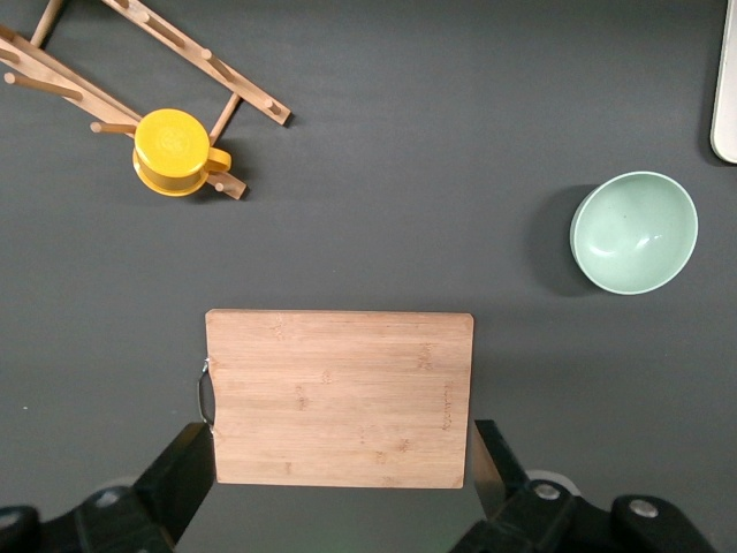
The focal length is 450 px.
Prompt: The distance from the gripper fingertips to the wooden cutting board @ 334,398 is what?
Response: 41.6 centimeters.

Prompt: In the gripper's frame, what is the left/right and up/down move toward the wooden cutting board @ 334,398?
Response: Left by 3.8 centimeters, down by 12.2 centimeters.

